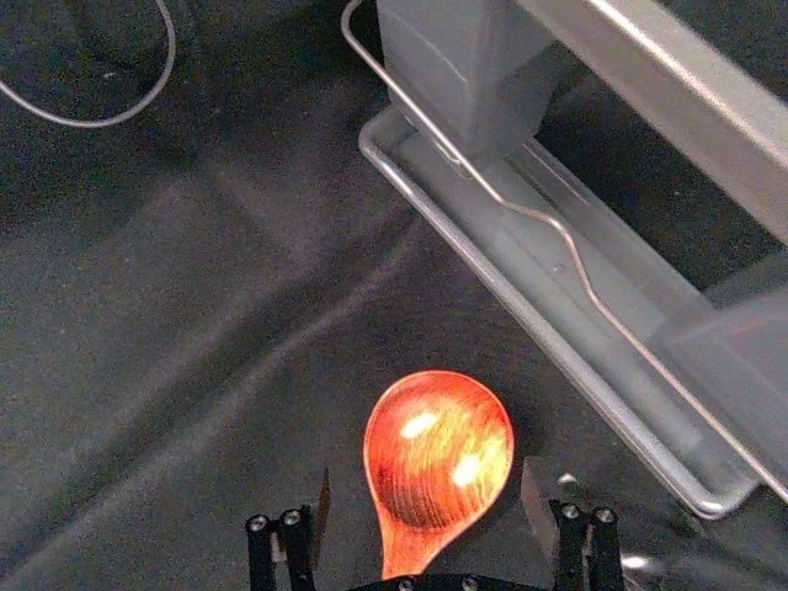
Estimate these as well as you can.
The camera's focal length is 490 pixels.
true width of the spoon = 0.06 m.
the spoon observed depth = 0.20 m.
